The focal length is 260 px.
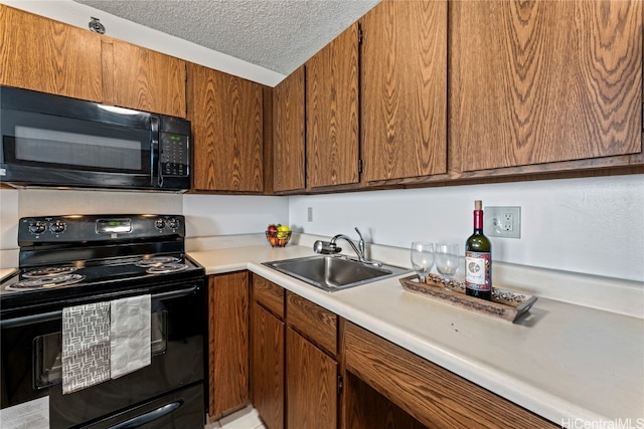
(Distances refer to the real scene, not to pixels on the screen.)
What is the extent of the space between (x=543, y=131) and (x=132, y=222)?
206cm

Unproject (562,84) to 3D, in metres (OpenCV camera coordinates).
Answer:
(0.64, -0.35, 0.69)

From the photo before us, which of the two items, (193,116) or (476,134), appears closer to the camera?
(476,134)

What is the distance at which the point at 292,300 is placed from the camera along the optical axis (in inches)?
46.3

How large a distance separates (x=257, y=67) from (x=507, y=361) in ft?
8.45

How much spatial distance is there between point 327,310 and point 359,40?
126 centimetres

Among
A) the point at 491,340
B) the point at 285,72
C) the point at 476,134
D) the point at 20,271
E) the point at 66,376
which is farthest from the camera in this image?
the point at 285,72

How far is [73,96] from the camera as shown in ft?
4.34

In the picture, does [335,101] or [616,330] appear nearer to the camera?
[616,330]

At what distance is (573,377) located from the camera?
505 millimetres

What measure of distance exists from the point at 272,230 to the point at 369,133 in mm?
1238

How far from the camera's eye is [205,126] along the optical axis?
67.4 inches

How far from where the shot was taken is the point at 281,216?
8.00 ft

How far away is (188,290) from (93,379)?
1.54 feet

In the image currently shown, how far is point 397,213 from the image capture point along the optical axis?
1514mm

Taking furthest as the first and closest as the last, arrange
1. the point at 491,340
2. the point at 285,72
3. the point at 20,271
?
1. the point at 285,72
2. the point at 20,271
3. the point at 491,340

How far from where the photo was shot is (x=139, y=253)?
5.34 ft

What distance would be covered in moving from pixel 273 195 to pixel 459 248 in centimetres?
156

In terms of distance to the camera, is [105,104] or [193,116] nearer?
[105,104]

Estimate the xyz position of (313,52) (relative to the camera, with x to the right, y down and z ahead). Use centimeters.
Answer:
(-7, -131, 211)

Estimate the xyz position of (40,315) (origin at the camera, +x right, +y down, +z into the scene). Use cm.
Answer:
(-109, 40, 101)

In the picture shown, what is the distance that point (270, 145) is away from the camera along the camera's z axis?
201cm

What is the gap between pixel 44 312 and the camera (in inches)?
40.1
